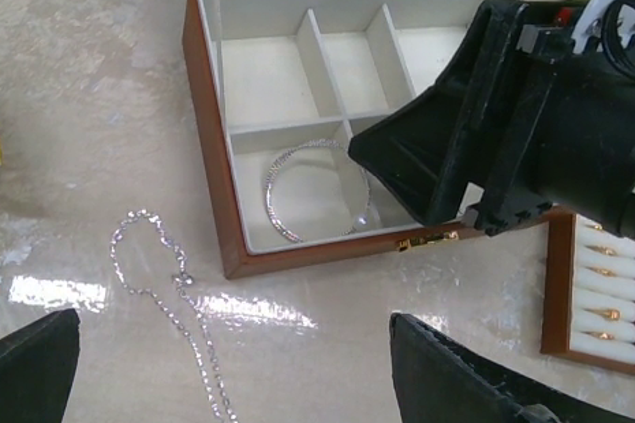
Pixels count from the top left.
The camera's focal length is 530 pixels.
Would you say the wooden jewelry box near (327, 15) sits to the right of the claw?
yes
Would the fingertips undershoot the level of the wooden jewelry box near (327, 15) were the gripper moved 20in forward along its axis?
no
